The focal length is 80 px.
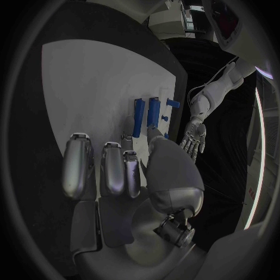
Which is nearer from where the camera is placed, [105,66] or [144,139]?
[105,66]

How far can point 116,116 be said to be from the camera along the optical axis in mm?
122

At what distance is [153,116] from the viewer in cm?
16.2

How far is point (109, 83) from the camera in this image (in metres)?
0.094

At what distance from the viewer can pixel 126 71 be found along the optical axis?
0.353ft

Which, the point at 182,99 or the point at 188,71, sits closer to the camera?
the point at 182,99

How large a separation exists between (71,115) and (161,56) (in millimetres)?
228

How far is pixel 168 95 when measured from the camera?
10.61 inches

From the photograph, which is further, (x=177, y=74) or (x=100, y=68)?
(x=177, y=74)

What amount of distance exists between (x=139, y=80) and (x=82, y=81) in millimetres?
101

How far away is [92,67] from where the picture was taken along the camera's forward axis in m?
0.070

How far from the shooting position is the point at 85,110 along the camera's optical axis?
0.080m

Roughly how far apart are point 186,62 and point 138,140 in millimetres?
1358

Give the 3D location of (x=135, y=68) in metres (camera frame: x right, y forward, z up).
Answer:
(-0.007, 0.120, 0.100)

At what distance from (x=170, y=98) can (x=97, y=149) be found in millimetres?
297

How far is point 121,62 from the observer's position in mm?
96

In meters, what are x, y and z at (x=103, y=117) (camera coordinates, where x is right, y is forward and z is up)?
(-0.050, 0.104, 0.025)
